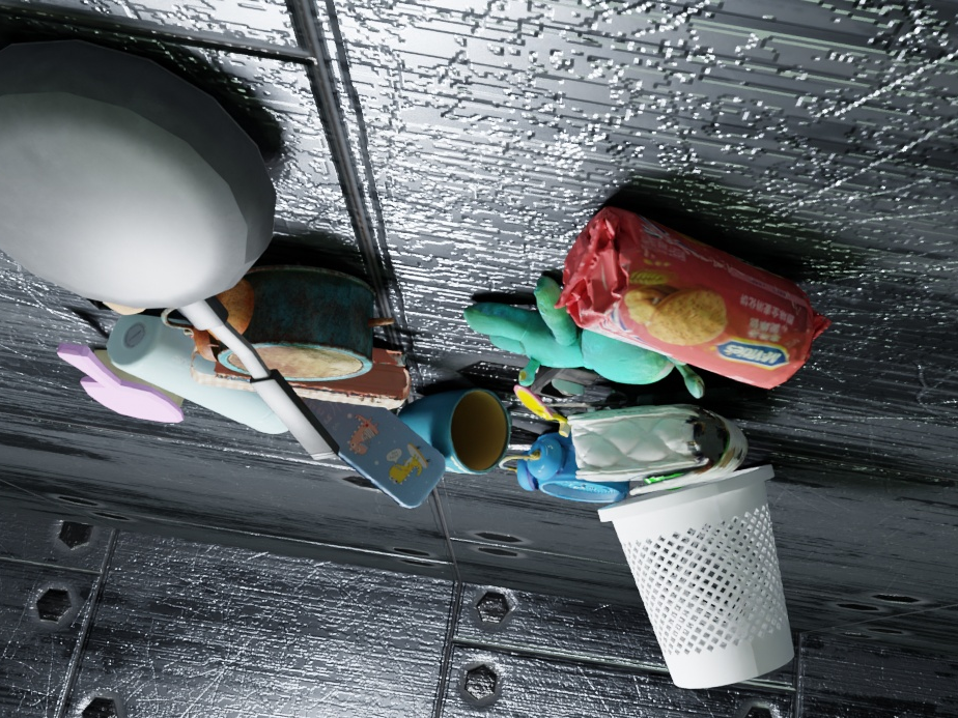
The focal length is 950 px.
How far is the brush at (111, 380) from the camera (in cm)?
100.6
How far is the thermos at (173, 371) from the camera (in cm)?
92.1
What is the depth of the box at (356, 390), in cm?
82.2
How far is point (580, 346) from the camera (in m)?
0.675
